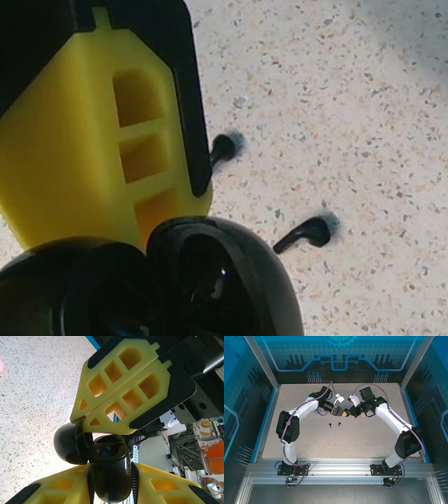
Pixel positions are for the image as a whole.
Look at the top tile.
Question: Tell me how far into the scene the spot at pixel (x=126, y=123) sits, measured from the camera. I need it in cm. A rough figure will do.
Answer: about 11 cm

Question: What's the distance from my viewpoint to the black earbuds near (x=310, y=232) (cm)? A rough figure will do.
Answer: about 27 cm

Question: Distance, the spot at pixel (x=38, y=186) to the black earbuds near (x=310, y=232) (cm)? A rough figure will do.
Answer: about 19 cm

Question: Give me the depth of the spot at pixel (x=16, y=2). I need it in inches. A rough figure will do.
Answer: about 4 in

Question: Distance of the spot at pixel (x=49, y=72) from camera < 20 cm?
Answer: yes

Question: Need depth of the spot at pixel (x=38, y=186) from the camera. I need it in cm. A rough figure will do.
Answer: about 11 cm

